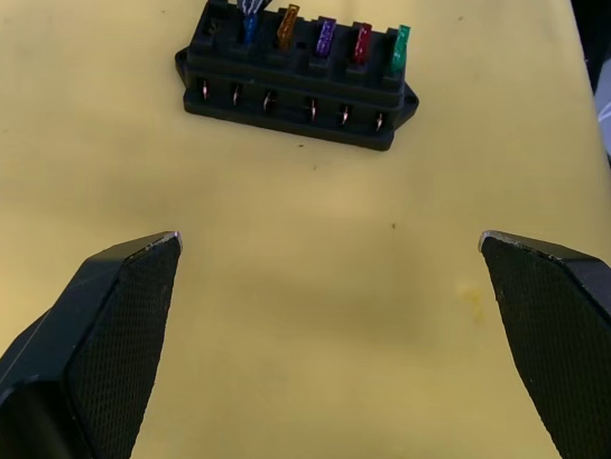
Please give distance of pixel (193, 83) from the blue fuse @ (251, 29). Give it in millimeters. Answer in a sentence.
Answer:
The direct distance between pixel (193, 83) and the blue fuse @ (251, 29) works out to 35 mm.
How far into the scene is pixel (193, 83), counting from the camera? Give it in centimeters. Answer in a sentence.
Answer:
The depth of pixel (193, 83) is 19.3 cm.
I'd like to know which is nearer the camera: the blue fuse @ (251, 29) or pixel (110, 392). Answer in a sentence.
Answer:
The nearer to the camera, of the blue fuse @ (251, 29) and pixel (110, 392), is pixel (110, 392).
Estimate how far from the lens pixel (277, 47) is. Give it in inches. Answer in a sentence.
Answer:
The range from the camera to pixel (277, 47) is 7.4 in.
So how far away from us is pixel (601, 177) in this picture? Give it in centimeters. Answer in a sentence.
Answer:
The distance from the camera to pixel (601, 177) is 22.7 cm.
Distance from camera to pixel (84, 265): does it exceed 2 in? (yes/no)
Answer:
yes
